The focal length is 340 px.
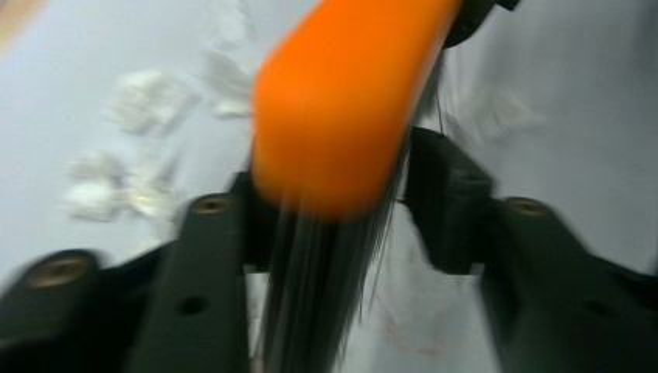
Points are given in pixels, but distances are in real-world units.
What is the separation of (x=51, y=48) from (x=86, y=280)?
0.336 meters

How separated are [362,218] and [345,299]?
2.3cm

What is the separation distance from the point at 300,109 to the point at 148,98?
8.42 inches

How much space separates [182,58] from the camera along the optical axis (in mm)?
260

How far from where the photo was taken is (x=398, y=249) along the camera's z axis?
0.180m

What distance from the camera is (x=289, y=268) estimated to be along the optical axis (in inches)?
3.16

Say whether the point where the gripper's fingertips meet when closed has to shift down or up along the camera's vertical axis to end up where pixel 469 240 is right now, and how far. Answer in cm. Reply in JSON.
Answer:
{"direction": "down", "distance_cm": 1.8}

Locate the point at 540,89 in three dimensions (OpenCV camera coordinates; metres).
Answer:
(0.125, -0.058, 0.198)

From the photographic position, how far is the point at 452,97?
0.206m

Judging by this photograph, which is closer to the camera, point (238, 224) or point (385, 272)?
point (238, 224)

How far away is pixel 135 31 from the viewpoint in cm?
28.2

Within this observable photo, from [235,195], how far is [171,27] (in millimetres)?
254

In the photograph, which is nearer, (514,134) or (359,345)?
(359,345)

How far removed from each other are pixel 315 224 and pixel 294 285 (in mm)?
17

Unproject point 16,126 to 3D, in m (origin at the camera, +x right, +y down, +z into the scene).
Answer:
(-0.249, -0.048, 0.266)

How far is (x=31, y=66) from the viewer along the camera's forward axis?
0.289 metres

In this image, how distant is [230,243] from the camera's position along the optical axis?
0.229 ft

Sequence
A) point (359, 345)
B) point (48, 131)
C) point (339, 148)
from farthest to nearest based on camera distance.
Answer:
point (48, 131) → point (359, 345) → point (339, 148)

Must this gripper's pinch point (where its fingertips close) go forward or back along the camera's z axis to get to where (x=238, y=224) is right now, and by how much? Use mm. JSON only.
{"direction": "back", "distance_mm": 32}

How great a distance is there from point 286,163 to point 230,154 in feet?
0.523

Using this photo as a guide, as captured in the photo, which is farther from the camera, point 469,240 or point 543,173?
point 543,173

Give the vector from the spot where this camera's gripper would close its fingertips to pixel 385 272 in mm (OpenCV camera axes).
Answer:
(25, 50, 70)

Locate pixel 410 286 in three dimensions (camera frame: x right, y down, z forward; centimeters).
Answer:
(4.2, 5.1, 17.3)

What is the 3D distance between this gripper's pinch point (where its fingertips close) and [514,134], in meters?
0.134

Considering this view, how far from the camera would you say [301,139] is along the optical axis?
6.8 centimetres

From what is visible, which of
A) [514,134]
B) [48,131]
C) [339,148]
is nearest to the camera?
[339,148]

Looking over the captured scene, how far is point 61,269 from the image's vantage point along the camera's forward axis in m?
0.063
